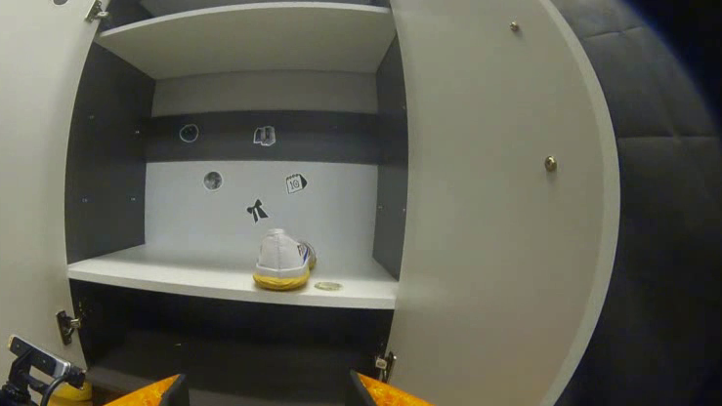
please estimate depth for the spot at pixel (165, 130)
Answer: 548 millimeters or so.
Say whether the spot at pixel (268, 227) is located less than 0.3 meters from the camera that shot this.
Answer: no
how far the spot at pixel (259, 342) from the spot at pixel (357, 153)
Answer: Around 451 millimeters.
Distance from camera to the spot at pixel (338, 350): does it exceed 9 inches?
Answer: yes
